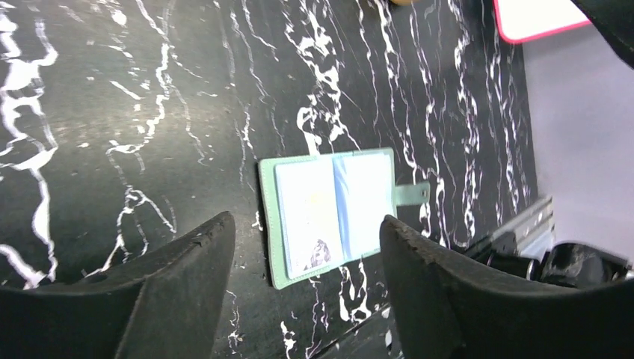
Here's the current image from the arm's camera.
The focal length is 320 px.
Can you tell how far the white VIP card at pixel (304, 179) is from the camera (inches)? 10.7 in
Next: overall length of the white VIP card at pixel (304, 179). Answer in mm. 91 mm
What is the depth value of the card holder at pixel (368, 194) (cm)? 31.4 cm
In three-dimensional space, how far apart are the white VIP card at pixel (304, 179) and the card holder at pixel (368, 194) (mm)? 76 mm
